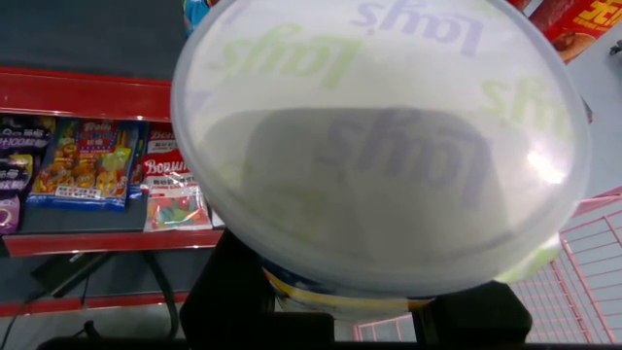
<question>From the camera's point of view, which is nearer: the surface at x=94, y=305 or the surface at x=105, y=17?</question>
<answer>surface at x=105, y=17</answer>
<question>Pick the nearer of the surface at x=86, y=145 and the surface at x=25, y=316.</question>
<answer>surface at x=86, y=145</answer>
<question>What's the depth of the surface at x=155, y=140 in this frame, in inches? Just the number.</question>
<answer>27.9</answer>
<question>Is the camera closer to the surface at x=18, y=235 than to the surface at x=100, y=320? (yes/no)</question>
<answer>Yes.</answer>
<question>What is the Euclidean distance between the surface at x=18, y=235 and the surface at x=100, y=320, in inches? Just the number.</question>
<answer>17.8</answer>
